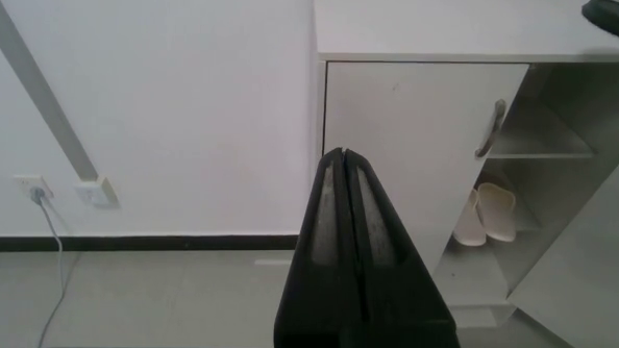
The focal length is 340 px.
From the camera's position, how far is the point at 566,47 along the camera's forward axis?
467mm

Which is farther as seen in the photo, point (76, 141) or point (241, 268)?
point (241, 268)

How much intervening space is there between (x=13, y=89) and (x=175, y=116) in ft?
1.233

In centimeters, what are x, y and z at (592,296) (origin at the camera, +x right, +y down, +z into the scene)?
(65.0, 28.2, 76.4)

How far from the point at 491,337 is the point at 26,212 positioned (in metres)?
1.538

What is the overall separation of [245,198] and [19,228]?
0.794 meters

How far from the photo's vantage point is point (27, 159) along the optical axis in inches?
38.10

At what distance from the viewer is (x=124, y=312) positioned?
1091 millimetres

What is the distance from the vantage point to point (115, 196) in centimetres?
106.7

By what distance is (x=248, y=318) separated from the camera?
1.080 meters

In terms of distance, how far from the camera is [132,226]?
1165mm

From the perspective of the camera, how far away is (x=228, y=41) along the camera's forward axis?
75.6 cm

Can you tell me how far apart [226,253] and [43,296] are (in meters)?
0.597

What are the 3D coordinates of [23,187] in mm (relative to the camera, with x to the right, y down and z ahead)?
(-858, 39, 1030)

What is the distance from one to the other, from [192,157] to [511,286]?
0.977 meters

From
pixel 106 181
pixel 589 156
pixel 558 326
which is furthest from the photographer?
pixel 106 181

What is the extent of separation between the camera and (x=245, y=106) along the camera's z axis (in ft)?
2.825

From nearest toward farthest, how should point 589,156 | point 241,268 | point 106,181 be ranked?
point 589,156 → point 106,181 → point 241,268

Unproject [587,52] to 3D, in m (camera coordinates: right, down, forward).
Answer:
(0.378, -0.165, 0.454)

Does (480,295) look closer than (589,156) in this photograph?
No

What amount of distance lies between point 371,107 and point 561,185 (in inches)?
22.88

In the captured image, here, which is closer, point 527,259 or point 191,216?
point 527,259

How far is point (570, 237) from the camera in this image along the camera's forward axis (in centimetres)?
73.2
